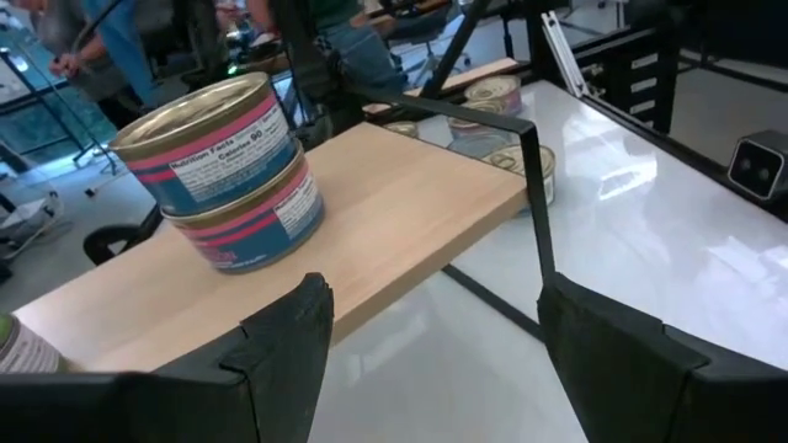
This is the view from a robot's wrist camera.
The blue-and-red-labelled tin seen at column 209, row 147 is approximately seventy-six millimetres in width.
